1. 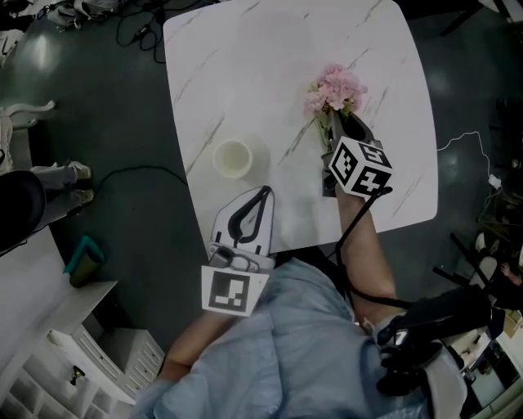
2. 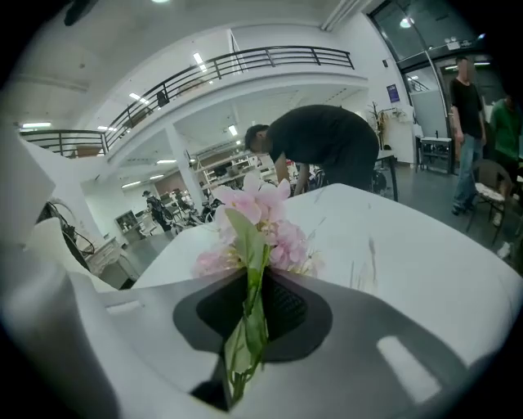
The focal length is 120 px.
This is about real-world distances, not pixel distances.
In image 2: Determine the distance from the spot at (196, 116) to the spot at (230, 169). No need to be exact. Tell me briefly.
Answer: Looks like 1.5 metres.
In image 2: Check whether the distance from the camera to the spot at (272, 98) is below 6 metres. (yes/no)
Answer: yes
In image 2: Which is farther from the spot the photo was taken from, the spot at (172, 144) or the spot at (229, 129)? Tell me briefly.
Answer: The spot at (229, 129) lies farther out.
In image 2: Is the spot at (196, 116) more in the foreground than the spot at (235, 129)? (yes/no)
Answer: yes
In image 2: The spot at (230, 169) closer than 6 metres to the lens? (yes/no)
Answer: yes
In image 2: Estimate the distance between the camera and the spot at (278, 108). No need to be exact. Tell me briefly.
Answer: Somewhere near 3.5 metres.
